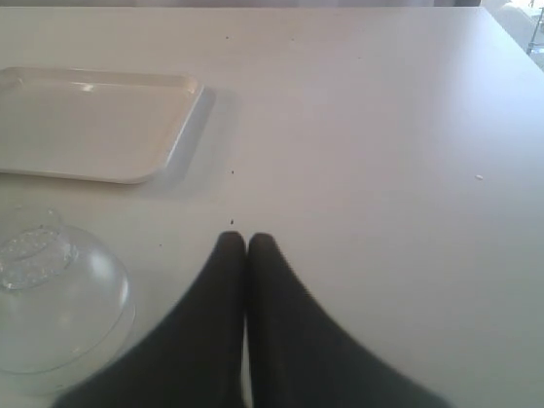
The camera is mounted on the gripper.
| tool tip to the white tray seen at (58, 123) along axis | 0.341 m |
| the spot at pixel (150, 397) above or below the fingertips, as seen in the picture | below |
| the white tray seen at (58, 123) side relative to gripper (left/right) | left |
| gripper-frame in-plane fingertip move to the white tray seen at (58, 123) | 0.170 m to the left / 0.060 m down |
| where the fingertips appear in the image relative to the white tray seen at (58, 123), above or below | below |
